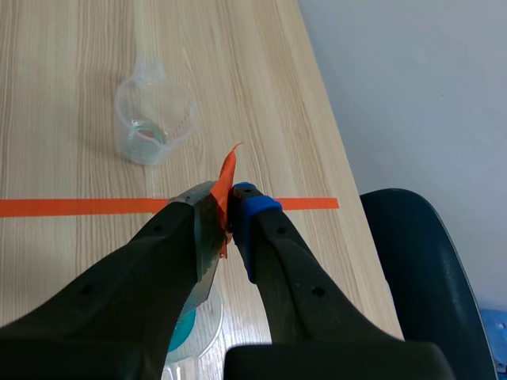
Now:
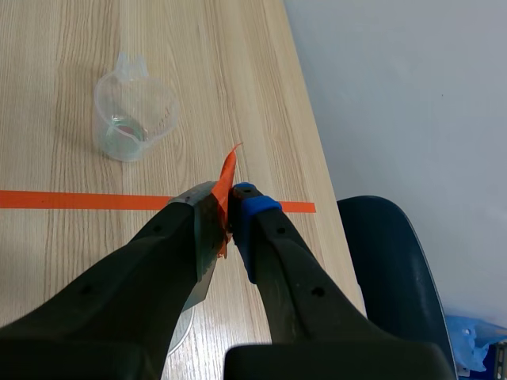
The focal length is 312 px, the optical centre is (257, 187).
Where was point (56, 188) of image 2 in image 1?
[83, 195]
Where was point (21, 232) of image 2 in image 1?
[52, 239]
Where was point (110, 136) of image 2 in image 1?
[132, 141]
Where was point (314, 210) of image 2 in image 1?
[337, 206]
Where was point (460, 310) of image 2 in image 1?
[492, 304]
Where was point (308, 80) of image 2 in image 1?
[323, 74]
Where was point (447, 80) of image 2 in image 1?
[470, 65]
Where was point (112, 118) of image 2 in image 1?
[133, 123]
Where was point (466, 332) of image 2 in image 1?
[500, 326]
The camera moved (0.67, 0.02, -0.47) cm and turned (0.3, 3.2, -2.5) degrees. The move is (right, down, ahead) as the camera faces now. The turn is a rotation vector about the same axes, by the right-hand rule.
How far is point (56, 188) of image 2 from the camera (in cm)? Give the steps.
Same point in image 1: (83, 195)
Lens distortion: small
Without the rotation = (83, 195) rotated by (-0.3, -3.2, 2.5) degrees = (59, 189)
Shift in x = 59 - 56 = 3 px, too small to triangulate
Depth ~ 35.7 cm
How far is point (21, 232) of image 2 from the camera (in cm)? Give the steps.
Same point in image 1: (52, 239)
Lens distortion: small
Without the rotation = (52, 239) rotated by (-0.3, -3.2, 2.5) degrees = (24, 233)
Shift in x = 24 - 21 = 3 px, too small to triangulate
Depth ~ 32.3 cm
